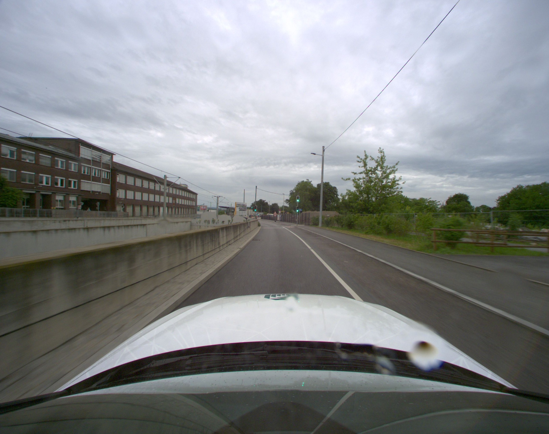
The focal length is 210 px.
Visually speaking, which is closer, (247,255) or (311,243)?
(247,255)

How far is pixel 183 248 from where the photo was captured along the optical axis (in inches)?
202

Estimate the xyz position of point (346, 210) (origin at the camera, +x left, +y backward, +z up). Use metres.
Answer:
(-11.29, -33.90, 0.90)

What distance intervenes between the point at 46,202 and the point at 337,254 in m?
59.2

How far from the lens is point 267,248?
9686mm

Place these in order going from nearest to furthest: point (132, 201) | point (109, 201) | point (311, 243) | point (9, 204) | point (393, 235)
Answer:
point (311, 243)
point (393, 235)
point (9, 204)
point (109, 201)
point (132, 201)

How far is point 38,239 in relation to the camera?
396 inches

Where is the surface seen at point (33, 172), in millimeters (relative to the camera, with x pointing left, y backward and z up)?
(45521, -38240, 7992)

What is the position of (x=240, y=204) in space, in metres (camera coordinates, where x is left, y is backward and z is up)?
(9.23, -49.43, 2.75)

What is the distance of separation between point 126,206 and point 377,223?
72.3 meters

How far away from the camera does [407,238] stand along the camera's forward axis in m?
12.7

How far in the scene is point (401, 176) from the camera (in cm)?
3296

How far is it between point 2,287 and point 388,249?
10.4 meters

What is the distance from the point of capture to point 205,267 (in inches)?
221

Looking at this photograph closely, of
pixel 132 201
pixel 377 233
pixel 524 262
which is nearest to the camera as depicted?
pixel 524 262

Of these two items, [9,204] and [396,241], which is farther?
[9,204]

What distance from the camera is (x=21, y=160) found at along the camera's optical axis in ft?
120

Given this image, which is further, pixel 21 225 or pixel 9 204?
pixel 9 204

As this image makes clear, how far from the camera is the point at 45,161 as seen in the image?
40313mm

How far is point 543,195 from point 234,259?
109319mm

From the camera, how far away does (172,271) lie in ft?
15.0

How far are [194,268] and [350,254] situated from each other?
18.8ft

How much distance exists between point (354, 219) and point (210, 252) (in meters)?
17.7
